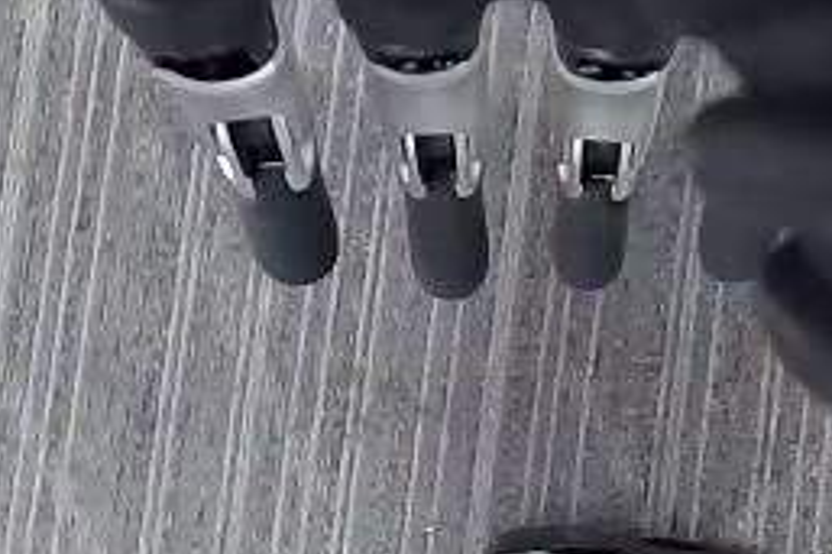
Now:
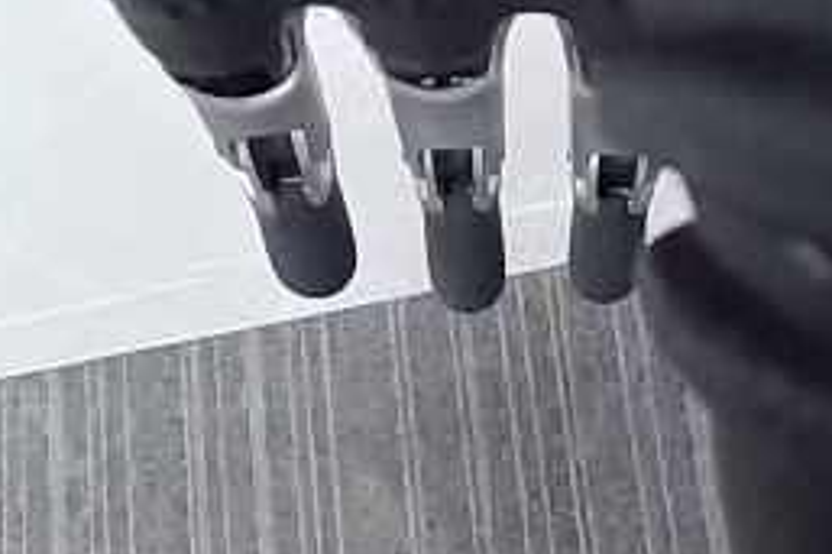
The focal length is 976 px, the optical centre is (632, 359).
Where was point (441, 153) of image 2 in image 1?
on the gripper
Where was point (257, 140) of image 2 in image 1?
on the gripper
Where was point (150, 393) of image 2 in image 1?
out of view
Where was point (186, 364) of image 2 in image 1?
out of view
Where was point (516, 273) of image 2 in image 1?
out of view
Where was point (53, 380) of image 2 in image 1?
out of view
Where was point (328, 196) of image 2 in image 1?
on the gripper
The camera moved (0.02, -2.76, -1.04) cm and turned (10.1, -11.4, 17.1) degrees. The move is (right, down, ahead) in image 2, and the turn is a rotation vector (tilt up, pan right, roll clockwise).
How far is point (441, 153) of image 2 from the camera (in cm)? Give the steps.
Same point in image 1: it moves with the camera, so can't triangulate
Depth: about 15.7 cm
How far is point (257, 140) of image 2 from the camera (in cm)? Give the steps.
Same point in image 1: it moves with the camera, so can't triangulate
Depth: about 13.8 cm
